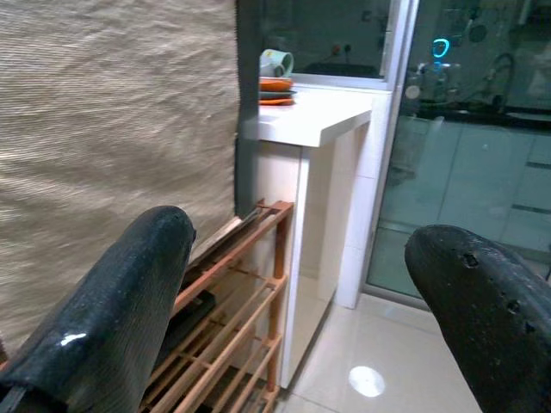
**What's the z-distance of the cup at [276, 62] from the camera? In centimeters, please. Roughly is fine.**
100 cm

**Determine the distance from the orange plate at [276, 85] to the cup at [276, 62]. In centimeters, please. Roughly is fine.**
8 cm

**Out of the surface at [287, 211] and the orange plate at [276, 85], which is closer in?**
the surface at [287, 211]

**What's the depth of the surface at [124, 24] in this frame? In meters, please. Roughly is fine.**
0.29 m

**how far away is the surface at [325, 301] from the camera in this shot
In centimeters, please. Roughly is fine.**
108 cm

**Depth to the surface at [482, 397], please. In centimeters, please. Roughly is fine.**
7 cm

